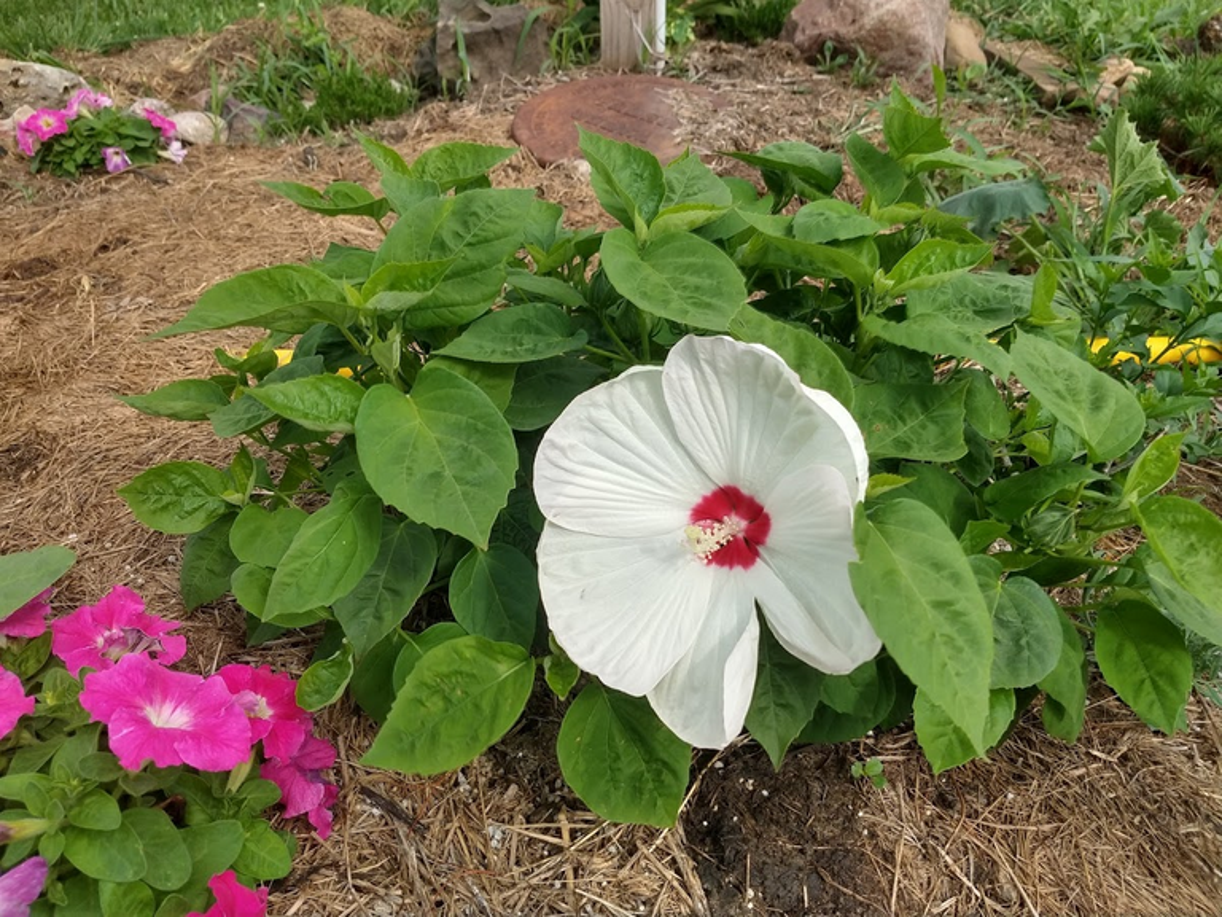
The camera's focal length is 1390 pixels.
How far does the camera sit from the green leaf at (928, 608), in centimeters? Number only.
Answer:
66.8
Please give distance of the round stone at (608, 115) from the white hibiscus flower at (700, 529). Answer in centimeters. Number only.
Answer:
133.6
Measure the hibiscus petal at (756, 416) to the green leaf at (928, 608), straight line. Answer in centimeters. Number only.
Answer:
13.4
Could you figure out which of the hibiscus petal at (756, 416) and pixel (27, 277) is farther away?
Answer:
pixel (27, 277)
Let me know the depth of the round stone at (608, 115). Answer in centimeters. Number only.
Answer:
196.8
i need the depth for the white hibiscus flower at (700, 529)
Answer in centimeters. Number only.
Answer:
73.9
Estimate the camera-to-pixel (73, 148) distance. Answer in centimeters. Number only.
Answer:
195.7
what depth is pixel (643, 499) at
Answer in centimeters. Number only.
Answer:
76.6
